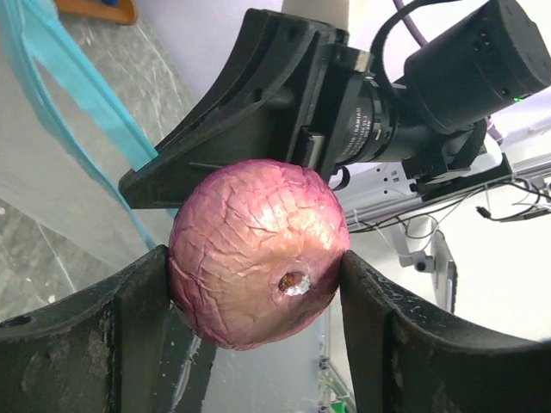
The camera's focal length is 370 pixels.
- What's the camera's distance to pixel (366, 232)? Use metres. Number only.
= 1.00
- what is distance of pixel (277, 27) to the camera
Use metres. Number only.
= 0.18
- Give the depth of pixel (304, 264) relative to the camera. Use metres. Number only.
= 0.13
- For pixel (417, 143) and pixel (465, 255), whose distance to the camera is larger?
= pixel (465, 255)
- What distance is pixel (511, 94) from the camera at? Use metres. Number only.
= 0.20
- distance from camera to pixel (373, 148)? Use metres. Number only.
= 0.23
